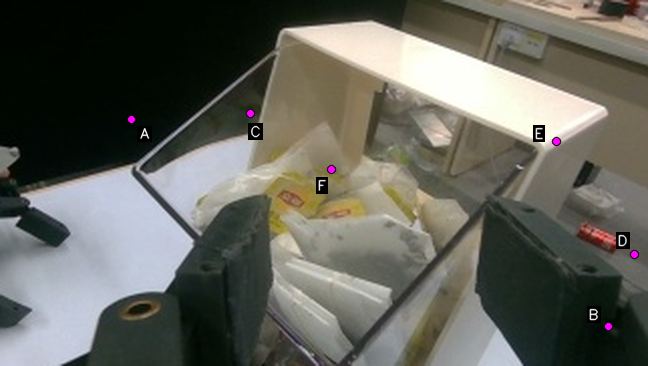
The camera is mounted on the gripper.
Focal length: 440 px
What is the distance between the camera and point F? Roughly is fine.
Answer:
0.25 m
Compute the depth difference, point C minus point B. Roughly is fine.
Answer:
0.16 m
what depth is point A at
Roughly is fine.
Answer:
0.86 m
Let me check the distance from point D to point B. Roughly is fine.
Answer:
1.88 m
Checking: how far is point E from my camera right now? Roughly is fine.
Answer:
0.14 m
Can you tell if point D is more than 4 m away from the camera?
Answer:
nope
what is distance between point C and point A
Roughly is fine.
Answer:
0.73 m
